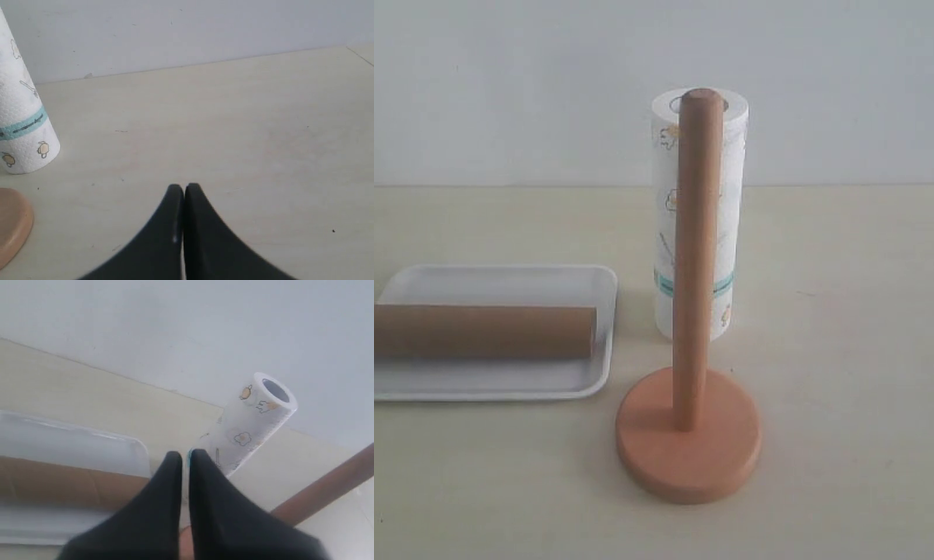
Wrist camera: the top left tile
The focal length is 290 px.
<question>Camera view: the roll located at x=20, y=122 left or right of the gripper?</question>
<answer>left</answer>
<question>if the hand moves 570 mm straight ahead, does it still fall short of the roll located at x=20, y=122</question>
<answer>no</answer>
